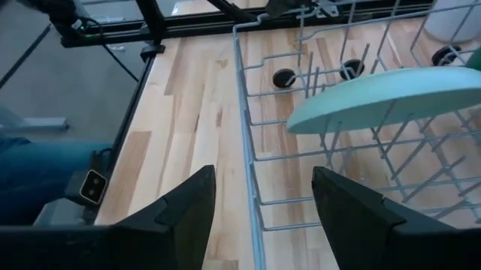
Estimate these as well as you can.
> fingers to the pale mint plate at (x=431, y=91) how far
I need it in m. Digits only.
0.146
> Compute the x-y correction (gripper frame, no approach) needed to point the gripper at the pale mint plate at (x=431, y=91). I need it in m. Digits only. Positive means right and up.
0.122, 0.026
